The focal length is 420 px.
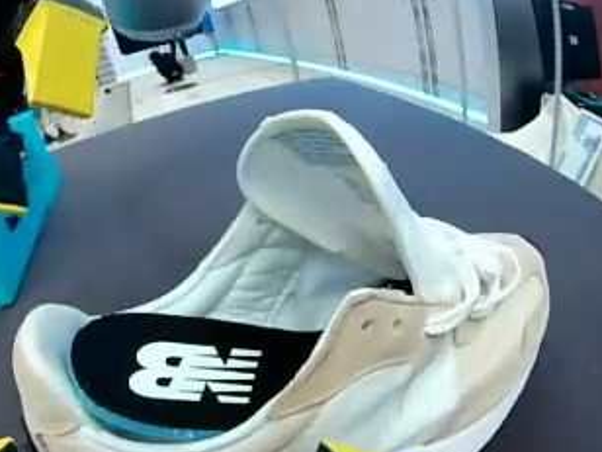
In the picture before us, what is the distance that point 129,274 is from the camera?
0.344 metres

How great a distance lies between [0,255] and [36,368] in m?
0.302

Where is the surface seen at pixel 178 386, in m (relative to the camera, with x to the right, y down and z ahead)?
(-0.039, 0.054, 0.127)

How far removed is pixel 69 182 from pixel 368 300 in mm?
627

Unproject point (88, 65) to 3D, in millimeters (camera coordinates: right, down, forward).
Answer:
(-71, -61, 128)

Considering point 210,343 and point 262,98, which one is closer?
point 210,343

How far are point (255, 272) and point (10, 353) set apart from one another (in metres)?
0.236

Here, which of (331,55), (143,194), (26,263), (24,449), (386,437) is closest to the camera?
(386,437)

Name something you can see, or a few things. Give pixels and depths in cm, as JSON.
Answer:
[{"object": "black insole", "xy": [178, 374], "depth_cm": 13.1}]

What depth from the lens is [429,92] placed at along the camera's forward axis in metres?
3.803

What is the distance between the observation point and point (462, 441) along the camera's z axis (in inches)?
6.48

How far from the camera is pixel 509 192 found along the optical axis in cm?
41.6

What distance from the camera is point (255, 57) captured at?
21.221ft

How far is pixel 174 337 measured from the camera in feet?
0.477

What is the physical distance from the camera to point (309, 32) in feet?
17.299

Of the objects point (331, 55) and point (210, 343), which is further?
point (331, 55)

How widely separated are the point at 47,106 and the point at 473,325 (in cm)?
18.4

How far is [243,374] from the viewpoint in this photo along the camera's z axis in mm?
141
